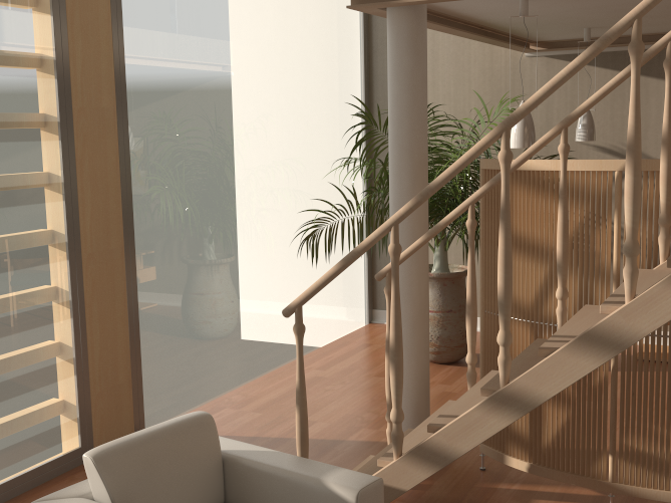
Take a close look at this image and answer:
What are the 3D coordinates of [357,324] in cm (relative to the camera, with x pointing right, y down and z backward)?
(20, 67, -818)

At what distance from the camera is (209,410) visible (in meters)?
5.84

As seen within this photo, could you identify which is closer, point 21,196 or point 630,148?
point 630,148

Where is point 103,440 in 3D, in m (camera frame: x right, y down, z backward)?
(-1.33, 1.08, -5.06)

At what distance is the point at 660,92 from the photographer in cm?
709

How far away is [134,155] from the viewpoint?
17.2ft

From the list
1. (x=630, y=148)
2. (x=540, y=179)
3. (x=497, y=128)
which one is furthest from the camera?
(x=540, y=179)

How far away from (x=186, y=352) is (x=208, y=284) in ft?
1.63

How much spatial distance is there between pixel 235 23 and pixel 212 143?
2.90 ft

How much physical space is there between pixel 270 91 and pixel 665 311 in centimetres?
424

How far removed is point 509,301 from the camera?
316cm

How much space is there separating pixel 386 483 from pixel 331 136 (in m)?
4.51

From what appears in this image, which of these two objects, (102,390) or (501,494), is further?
(102,390)

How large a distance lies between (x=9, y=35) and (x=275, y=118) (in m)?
2.63

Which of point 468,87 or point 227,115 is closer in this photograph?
point 227,115

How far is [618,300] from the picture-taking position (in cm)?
315

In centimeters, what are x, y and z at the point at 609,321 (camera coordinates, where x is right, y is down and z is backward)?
(91, 23, -300)

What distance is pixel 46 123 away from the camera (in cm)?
457

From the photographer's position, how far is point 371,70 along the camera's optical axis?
8134 mm

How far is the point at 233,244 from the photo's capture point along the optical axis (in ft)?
20.5

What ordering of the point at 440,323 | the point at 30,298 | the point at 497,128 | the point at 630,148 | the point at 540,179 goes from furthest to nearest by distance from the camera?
the point at 440,323 → the point at 30,298 → the point at 540,179 → the point at 497,128 → the point at 630,148

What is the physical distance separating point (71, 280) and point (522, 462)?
2.54 meters

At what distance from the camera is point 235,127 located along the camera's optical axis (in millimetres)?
6205
